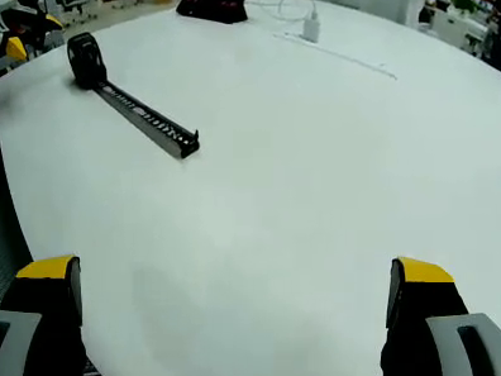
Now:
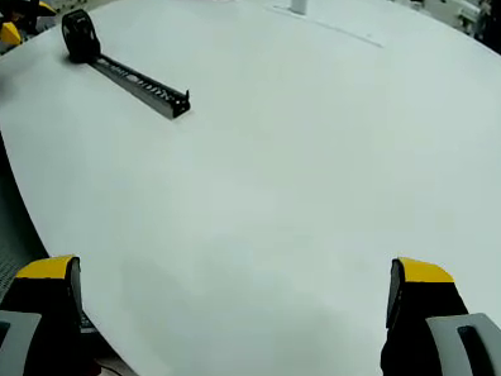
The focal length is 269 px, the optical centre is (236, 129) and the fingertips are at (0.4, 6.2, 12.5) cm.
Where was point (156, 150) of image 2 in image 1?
[161, 187]
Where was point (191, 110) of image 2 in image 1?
[199, 150]
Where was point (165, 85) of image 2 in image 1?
[173, 122]
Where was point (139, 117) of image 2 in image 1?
[146, 153]
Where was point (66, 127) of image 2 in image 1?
[69, 158]
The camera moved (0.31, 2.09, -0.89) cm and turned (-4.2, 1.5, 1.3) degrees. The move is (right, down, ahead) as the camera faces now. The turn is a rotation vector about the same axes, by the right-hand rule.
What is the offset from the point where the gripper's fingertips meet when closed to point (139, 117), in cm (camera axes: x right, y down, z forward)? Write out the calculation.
Match in image 1: (146, 153)
Lens distortion: too large to triangulate
Estimated depth ≈ 28.1 cm
Right of the camera ≈ -10.6 cm
Down from the camera ≈ -1.3 cm
Offset = (right, down, depth) − fingertips = (-10.6, -1.3, 28.1) − (0.4, 6.2, 12.5) = (-11.0, -7.5, 15.6) cm
Between the fingers? no
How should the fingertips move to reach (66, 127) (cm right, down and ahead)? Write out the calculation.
Match in image 1: (69, 158)
Lens distortion: too large to triangulate
Estimated depth ≈ 26.9 cm
Right of the camera ≈ -19.9 cm
Down from the camera ≈ -0.3 cm
Offset = (right, down, depth) − fingertips = (-19.9, -0.3, 26.9) − (0.4, 6.2, 12.5) = (-20.3, -6.5, 14.4) cm
Between the fingers? no
